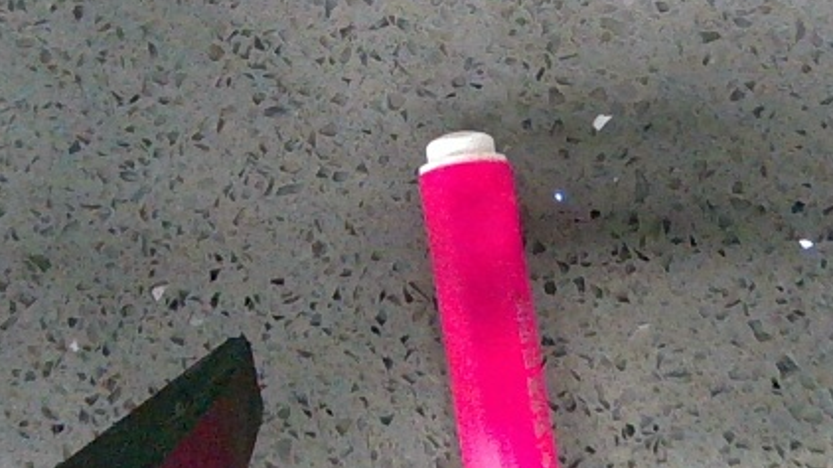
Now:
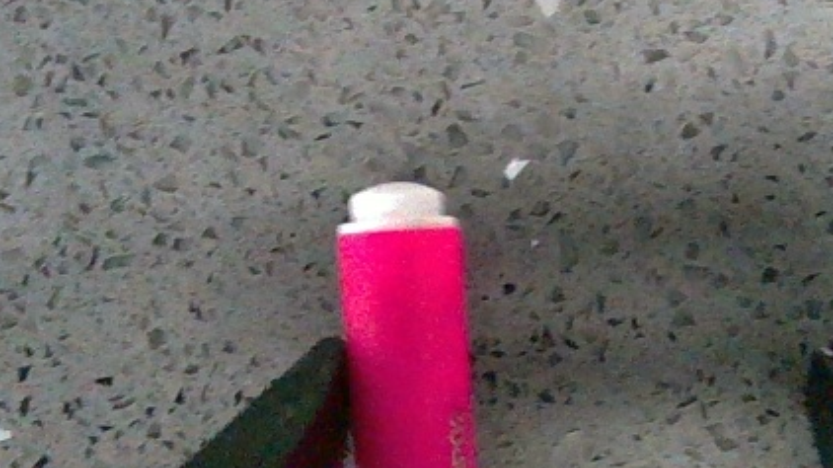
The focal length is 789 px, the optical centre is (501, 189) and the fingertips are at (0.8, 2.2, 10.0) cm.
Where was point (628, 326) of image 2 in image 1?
[687, 244]
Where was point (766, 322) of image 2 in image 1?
[795, 243]
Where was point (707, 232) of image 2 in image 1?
[749, 173]
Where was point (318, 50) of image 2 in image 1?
[448, 28]
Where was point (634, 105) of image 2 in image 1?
[694, 75]
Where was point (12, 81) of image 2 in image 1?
[208, 49]
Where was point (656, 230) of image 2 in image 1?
[710, 170]
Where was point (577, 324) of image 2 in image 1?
[648, 242]
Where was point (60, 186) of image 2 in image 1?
[244, 131]
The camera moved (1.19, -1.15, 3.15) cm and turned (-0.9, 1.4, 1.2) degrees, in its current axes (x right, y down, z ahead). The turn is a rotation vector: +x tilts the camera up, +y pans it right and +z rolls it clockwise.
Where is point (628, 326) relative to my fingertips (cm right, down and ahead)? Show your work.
In image 1: (687, 244)
Lens distortion: small
With the camera's turn undone = (687, 244) rotated by (0.9, -1.4, -1.2) degrees = (668, 228)
Shift in y = 228 - 326 = -98 px
Pixels from centre = 228 - 189 = 39 px
Depth = (focal length × move down - pixels from centre × move ahead) / shift = (789 × (-1.15) - 39 × 3.15) / (-98) = (-907.35 - 122.85) / (-98) = -1030.2 / (-98) = 10.5 cm
Right of the camera = (x - centre x) × depth / focal length = (628 - 501) × 10.5 / 789 = 1.7 cm
Down from the camera = (y - centre y) × depth / focal length = (326 - 189) × 10.5 / 789 = 1.8 cm
Offset = (right, down, depth) - fingertips = (1.7, 1.8, 10.5) - (0.8, 2.2, 10.0) = (0.9, -0.4, 0.5) cm
Between the fingers? maybe
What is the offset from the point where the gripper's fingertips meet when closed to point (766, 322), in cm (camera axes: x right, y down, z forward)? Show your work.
In image 1: (795, 243)
Lens distortion: small
With the camera's turn undone = (795, 243) rotated by (0.9, -1.4, -1.2) degrees = (774, 224)
Shift in y = 224 - 322 = -98 px
Pixels from centre = 224 - 189 = 35 px
Depth = (focal length × move down - pixels from centre × move ahead) / shift = (789 × (-1.15) - 35 × 3.15) / (-98) = (-907.35 - 110.25) / (-98) = -1017.6 / (-98) = 10.4 cm
Right of the camera = (x - centre x) × depth / focal length = (766 - 501) × 10.4 / 789 = 3.5 cm
Down from the camera = (y - centre y) × depth / focal length = (322 - 189) × 10.4 / 789 = 1.8 cm
Offset = (right, down, depth) - fingertips = (3.5, 1.8, 10.4) - (0.8, 2.2, 10.0) = (2.7, -0.4, 0.4) cm
Between the fingers? maybe
